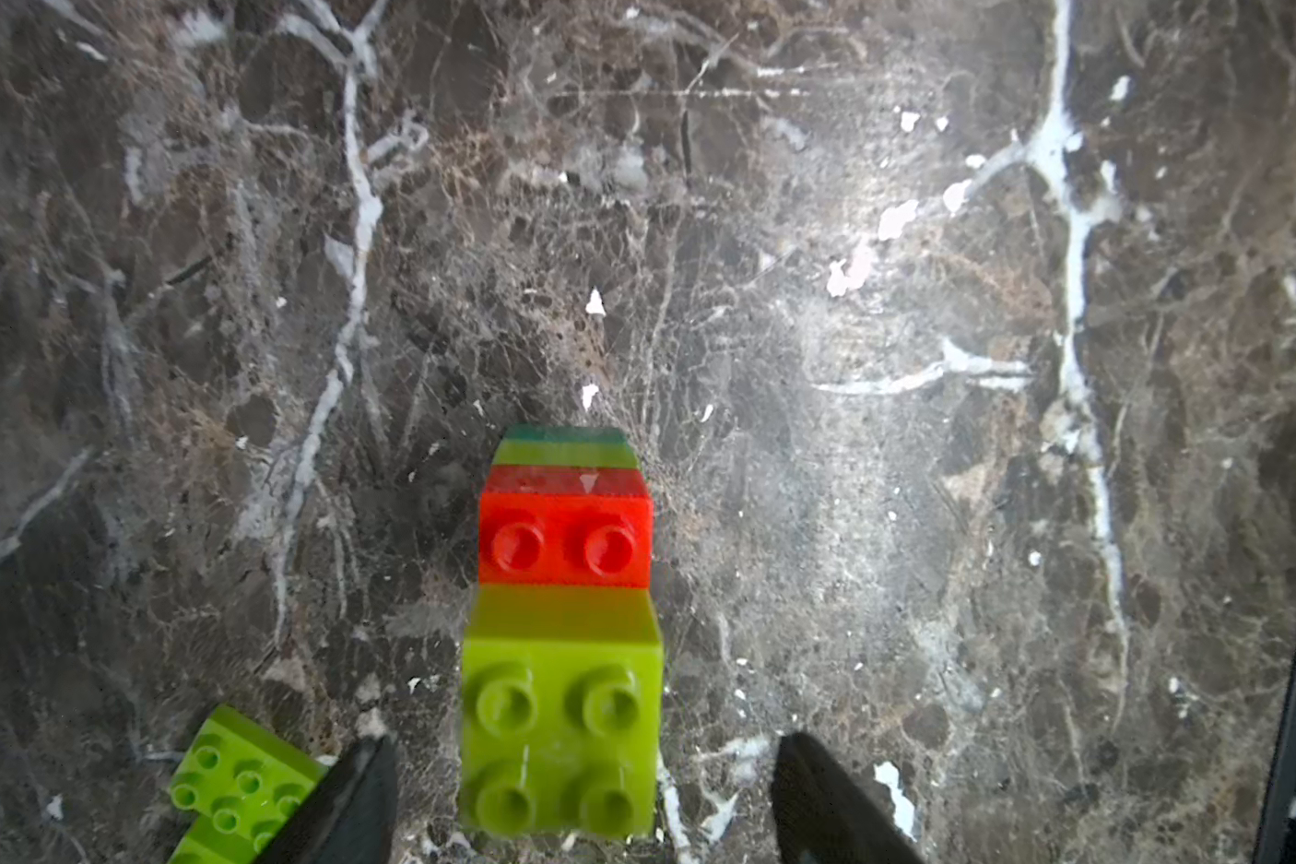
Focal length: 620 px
How broad is the square lime brick at (561,655)? -> 3.0 centimeters
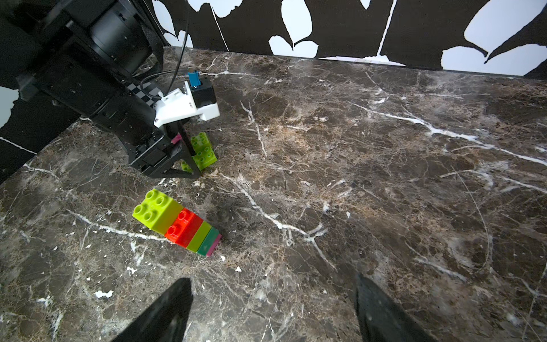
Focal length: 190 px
How broad is the small green brick at (158,210)? -> 3.5 centimeters
